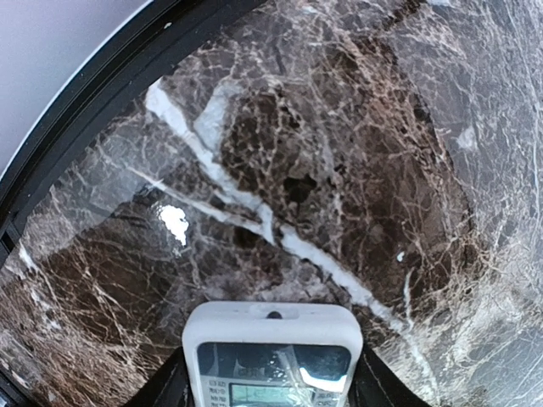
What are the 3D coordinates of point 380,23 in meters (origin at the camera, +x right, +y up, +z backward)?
(0.032, 0.050, -0.065)

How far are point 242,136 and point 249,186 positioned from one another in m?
0.014

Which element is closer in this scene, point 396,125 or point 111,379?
point 396,125

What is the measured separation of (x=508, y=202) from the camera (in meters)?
0.077

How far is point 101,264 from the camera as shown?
86 millimetres

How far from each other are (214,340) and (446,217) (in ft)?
0.256

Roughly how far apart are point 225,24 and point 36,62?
67 mm

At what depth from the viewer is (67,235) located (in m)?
0.084

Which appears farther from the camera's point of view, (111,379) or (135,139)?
(111,379)

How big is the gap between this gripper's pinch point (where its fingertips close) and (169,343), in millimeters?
37

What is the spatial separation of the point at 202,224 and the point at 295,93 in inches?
1.74

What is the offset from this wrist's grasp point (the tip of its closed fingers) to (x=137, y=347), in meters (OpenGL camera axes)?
(-0.051, -0.001, -0.003)

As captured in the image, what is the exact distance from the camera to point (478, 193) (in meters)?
0.077

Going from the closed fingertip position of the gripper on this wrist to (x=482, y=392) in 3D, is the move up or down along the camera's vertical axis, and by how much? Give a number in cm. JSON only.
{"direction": "down", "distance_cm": 4.9}

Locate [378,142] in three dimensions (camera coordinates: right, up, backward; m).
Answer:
(0.031, 0.017, -0.074)

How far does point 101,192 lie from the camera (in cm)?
8.0

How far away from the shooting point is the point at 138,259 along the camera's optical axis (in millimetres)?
85

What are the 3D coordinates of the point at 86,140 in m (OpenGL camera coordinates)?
(-0.054, 0.020, -0.076)

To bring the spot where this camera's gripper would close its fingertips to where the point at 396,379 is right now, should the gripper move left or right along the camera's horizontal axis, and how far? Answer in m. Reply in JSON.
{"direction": "right", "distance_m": 0.032}

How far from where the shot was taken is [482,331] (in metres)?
0.092

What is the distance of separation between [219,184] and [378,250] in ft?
0.166

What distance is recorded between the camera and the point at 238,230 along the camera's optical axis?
8.2 centimetres

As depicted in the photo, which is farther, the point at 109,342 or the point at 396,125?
the point at 109,342

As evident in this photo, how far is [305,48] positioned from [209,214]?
52mm

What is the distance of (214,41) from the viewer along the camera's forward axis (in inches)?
2.69
